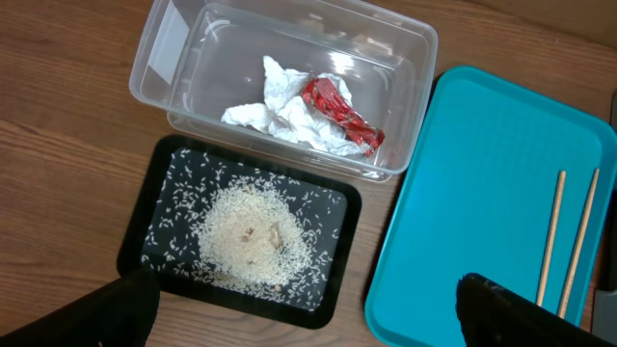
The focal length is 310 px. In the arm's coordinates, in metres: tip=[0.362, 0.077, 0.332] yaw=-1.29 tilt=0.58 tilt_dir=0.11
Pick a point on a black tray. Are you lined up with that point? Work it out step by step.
Black tray: at (294, 314)
Going straight down, the gripper lands at: (281, 226)
Offset right in the image ≈ 0.019 m
Offset up in the image ≈ -0.118 m
Image right, in the arm's axes = (cos(yaw), sin(yaw)) = (cos(-1.29), sin(-1.29)) = (0.277, -0.961)
Image up, in the arm's axes = (-sin(yaw), cos(yaw)) = (0.961, 0.277)
Move = offset right · image right + offset up · image up = 0.019 · (0.277, -0.961) + (-0.118) · (0.961, 0.277) = (-0.108, -0.051) m
Goal = tip + move = (0.362, 0.077) + (-0.108, -0.051) = (0.254, 0.026) m
Distance to move = √((-0.108)² + (-0.051)²) = 0.119 m
Lined up (within 0.02 m)? 0.119 ≥ 0.02, so no
